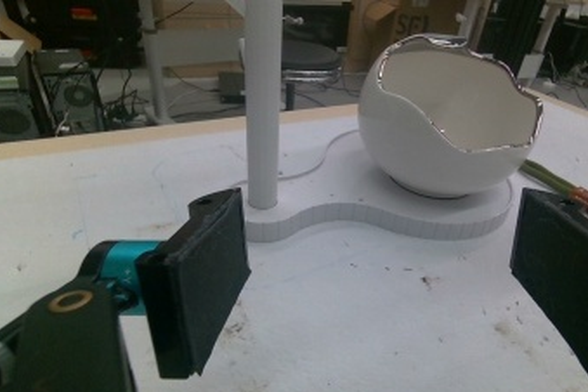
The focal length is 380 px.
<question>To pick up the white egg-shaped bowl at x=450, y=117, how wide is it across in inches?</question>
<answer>4.8 in.</answer>
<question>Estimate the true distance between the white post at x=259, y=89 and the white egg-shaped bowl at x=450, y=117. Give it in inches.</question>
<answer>7.6 in.</answer>
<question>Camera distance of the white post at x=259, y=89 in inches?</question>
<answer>8.6 in.</answer>
